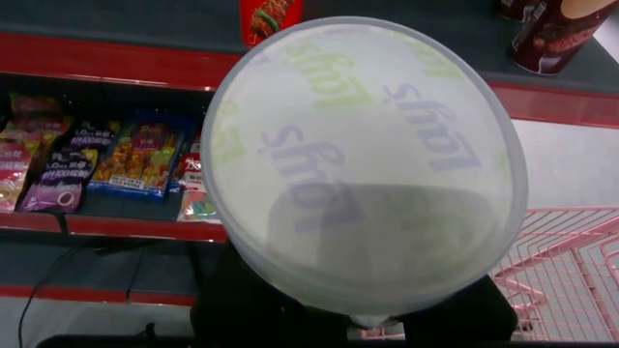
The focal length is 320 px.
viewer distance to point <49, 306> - 98.5 centimetres.
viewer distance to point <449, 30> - 42.1 centimetres.
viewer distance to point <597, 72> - 39.2 centimetres.
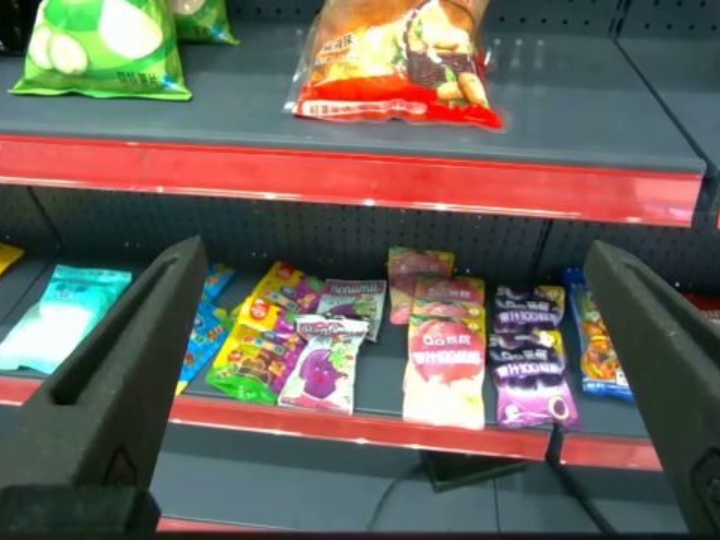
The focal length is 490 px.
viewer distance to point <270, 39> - 57.0 centimetres.
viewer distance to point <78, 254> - 92.7 centimetres.
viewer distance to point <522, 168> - 38.0 centimetres.
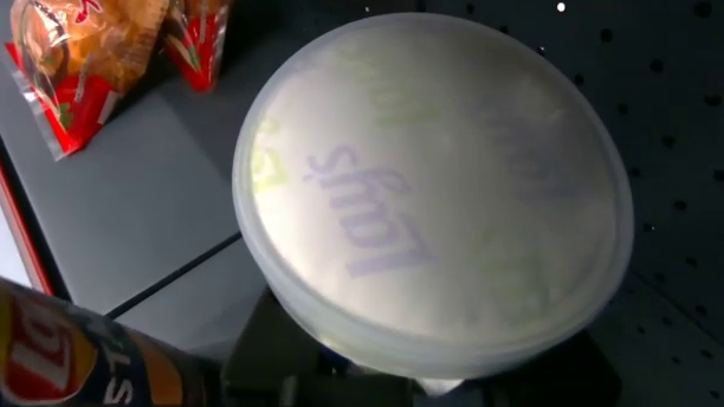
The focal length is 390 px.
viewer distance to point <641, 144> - 19.0 centimetres.
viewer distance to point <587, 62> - 19.1 centimetres.
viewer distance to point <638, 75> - 17.5 centimetres.
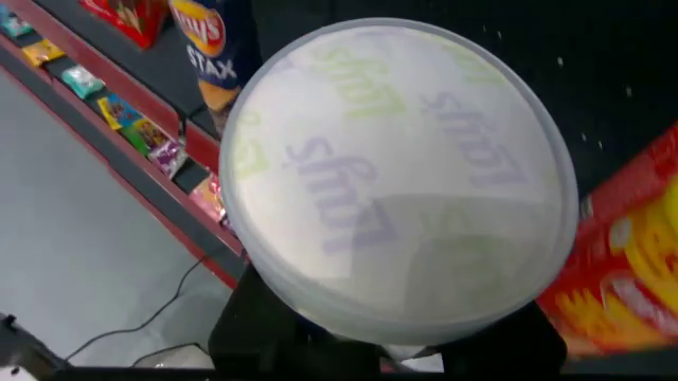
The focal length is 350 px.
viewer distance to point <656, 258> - 16.0 centimetres.
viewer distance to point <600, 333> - 19.3 centimetres.
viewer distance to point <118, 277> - 121.7 centimetres.
